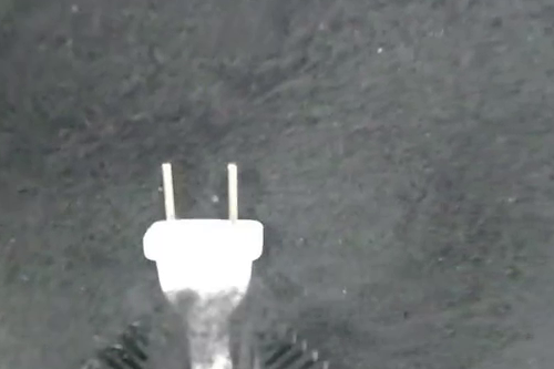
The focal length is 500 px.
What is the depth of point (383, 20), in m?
0.10
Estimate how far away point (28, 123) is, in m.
0.10
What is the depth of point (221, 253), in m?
0.11
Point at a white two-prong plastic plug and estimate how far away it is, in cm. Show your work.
Position in the image: (204, 256)
Opposite edges: (147, 258), (249, 283)
Span in the image = √((249 - 147)² + (283 - 258)²) = 105 px
True span ≈ 2.5 cm
Depth = focal length × true span / span in the image = 500 × 2.5 / 105 = 11.9 cm
